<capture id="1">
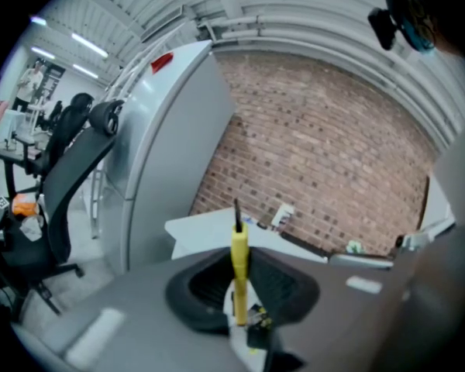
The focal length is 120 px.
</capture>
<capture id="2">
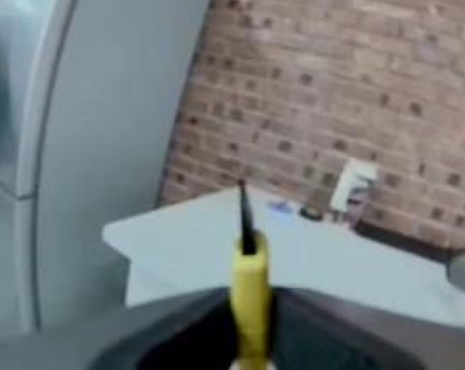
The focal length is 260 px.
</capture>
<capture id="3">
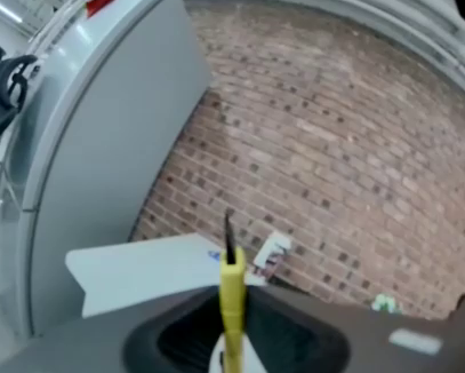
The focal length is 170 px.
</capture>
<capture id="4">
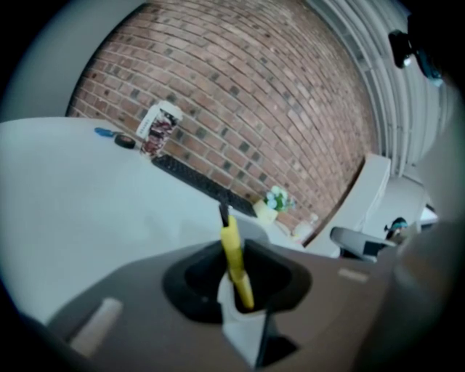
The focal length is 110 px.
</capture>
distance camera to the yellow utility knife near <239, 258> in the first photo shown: 9.0 cm.
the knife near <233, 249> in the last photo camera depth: 8.9 cm.
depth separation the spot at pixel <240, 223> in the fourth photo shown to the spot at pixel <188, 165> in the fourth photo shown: 28.8 cm.
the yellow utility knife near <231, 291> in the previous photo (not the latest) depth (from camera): 8.7 cm.
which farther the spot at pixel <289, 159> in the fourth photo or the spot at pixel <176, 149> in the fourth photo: The spot at pixel <289, 159> in the fourth photo.
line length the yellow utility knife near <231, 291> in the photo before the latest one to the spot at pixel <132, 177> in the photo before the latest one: 70.6 cm.
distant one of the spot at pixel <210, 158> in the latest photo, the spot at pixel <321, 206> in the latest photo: The spot at pixel <321, 206> in the latest photo.
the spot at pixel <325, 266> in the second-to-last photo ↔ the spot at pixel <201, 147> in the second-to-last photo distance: 79.7 cm.
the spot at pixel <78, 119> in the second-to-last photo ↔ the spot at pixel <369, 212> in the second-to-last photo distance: 110.2 cm.
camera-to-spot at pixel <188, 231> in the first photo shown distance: 34.4 cm.
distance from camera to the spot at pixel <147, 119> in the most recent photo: 24.0 cm.
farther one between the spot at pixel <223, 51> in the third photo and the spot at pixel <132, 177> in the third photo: The spot at pixel <223, 51> in the third photo.
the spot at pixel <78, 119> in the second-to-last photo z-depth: 35.6 cm.
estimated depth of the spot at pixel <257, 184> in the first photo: 80.9 cm.
